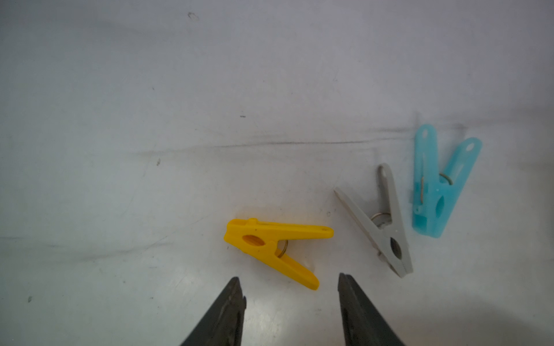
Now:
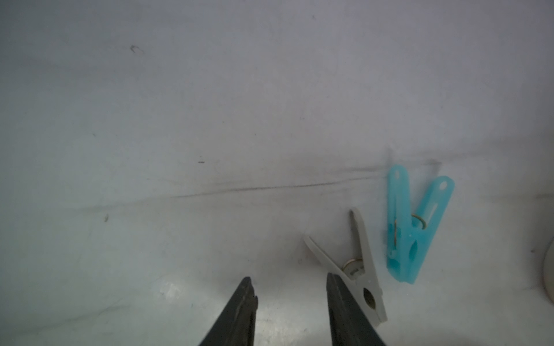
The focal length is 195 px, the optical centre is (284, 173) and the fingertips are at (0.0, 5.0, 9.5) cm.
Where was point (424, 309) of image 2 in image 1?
[449, 270]
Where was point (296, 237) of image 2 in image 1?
[325, 190]
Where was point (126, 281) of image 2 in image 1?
[171, 220]
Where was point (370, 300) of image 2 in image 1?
[397, 248]
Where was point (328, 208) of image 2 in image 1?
[357, 164]
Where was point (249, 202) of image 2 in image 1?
[284, 155]
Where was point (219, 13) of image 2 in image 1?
out of view
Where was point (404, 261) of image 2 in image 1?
[431, 216]
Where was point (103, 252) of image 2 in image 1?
[153, 193]
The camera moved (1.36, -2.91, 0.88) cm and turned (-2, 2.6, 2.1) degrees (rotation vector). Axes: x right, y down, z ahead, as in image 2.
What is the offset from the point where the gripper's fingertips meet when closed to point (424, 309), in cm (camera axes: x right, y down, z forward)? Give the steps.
Same point in image 1: (449, 270)
Lens distortion: small
With the camera's turn undone = (449, 270) rotated by (2, -2.6, -2.1) degrees = (435, 253)
Parallax in y = 253 - 309 = -56 px
Pixels from centre = 253 - 173 = 80 px
Depth = (focal length × move down - pixels from centre × move ahead) / parallax = (195 × (-2.91) - 80 × 0.88) / (-56) = (-567.45 - 70.4) / (-56) = -637.85 / (-56) = 11.4 cm
Right of the camera ≈ 8.2 cm
Down from the camera ≈ 7.5 cm
Offset = (right, down, depth) - fingertips = (8.2, 7.5, 11.4) - (0.0, 5.0, 9.5) = (8.2, 2.5, 1.9) cm
Between the fingers? no
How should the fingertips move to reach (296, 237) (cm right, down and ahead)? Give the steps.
Same point in image 1: (325, 190)
Lens distortion: small
With the camera's turn undone = (325, 190) rotated by (2, -2.6, -2.1) degrees = (316, 182)
Parallax in y = 182 - 237 = -55 px
Pixels from centre = 182 - 173 = 9 px
Depth = (focal length × move down - pixels from centre × move ahead) / parallax = (195 × (-2.91) - 9 × 0.88) / (-55) = (-567.45 - 7.92) / (-55) = -575.37 / (-55) = 10.5 cm
Right of the camera ≈ 0.6 cm
Down from the camera ≈ 3.2 cm
Offset = (right, down, depth) - fingertips = (0.6, 3.2, 10.5) - (0.0, 5.0, 9.5) = (0.6, -1.8, 1.0) cm
Between the fingers? no
